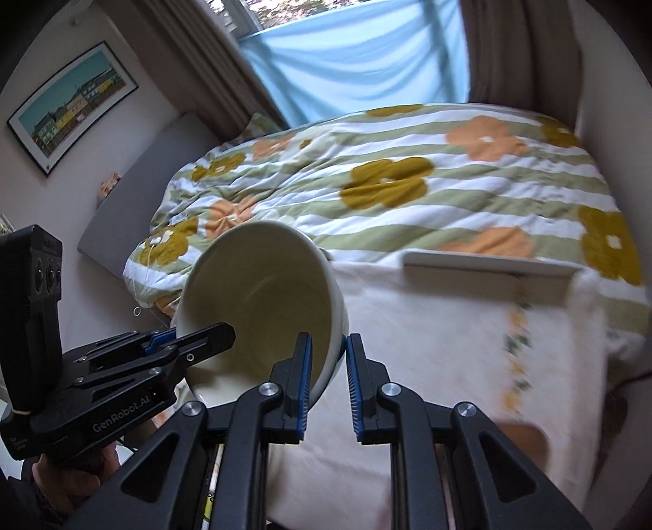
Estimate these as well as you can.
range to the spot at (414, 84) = 94.4cm
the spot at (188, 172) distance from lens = 101.9cm
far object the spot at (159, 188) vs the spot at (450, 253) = The spot at (159, 188)
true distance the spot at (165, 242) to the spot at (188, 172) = 42.2cm
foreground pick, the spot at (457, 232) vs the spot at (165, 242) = The spot at (457, 232)
